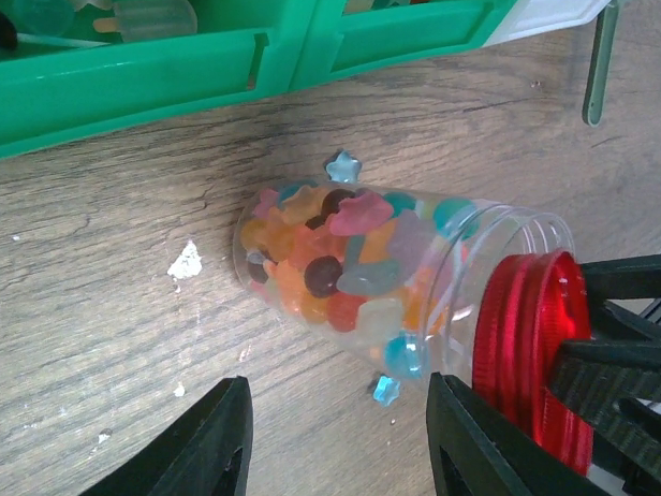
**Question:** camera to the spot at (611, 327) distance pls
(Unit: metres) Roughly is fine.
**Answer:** 0.13 m

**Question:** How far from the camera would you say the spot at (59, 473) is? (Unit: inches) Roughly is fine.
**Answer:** 7 in

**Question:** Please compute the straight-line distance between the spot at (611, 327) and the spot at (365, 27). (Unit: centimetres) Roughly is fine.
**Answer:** 13 cm

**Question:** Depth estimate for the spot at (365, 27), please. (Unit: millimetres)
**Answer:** 155 mm

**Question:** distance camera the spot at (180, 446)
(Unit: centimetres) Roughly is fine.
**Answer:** 6 cm

